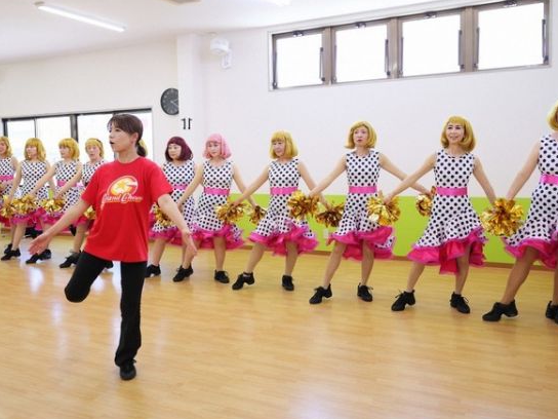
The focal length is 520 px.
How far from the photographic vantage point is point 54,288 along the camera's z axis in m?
5.60

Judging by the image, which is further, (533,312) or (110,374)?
(533,312)

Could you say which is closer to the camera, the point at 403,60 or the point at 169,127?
the point at 403,60

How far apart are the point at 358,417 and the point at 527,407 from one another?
92 centimetres

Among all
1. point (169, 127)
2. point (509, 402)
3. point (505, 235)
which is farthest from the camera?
point (169, 127)

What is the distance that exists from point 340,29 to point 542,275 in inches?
169

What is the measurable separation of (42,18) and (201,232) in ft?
13.7

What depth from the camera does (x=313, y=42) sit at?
25.6ft

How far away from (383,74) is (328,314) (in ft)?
13.4

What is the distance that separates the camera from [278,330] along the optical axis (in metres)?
4.15

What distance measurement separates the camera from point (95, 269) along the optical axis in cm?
310

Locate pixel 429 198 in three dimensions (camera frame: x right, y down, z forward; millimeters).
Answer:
(1379, -101, 4803)

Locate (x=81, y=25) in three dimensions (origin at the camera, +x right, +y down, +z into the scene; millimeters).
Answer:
(-2977, -2776, 7690)

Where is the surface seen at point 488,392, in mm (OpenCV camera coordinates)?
(1186, 1035, 2995)

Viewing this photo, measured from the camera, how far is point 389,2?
679 centimetres

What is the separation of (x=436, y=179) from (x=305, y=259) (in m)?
3.17

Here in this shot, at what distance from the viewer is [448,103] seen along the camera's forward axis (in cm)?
683

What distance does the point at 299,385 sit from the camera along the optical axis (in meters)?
3.10

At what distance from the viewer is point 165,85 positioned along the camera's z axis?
353 inches

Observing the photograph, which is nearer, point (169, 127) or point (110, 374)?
point (110, 374)

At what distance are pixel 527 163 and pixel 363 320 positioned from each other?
184 centimetres

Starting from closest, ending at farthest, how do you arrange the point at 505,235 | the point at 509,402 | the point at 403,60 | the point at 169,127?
the point at 509,402
the point at 505,235
the point at 403,60
the point at 169,127

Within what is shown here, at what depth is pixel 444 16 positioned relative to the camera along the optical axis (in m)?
6.91
